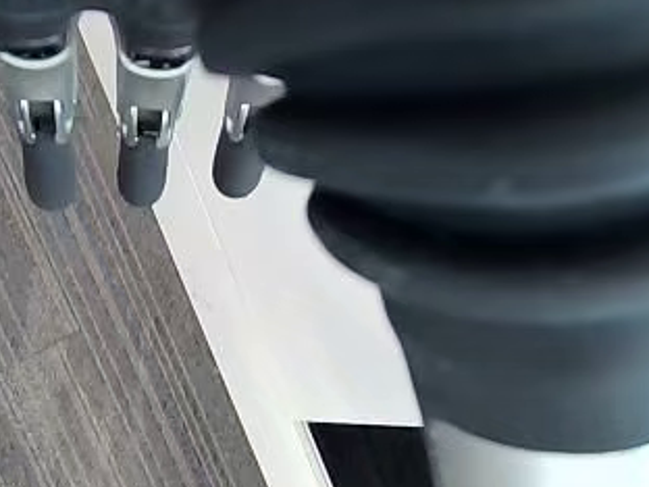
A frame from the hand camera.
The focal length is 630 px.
please estimate depth for the surface at x=125, y=359
A. 1037 millimetres
B. 489 millimetres
C. 713 millimetres

C

How far would I have to move to get from the surface at x=491, y=446 to the surface at x=390, y=84 in a straight line?
A. 76 millimetres
B. 18 millimetres
C. 47 millimetres
D. 29 millimetres

C

Camera distance of the surface at x=448, y=242?
A. 457 millimetres
B. 248 millimetres
C. 134 millimetres
D. 73 millimetres

D

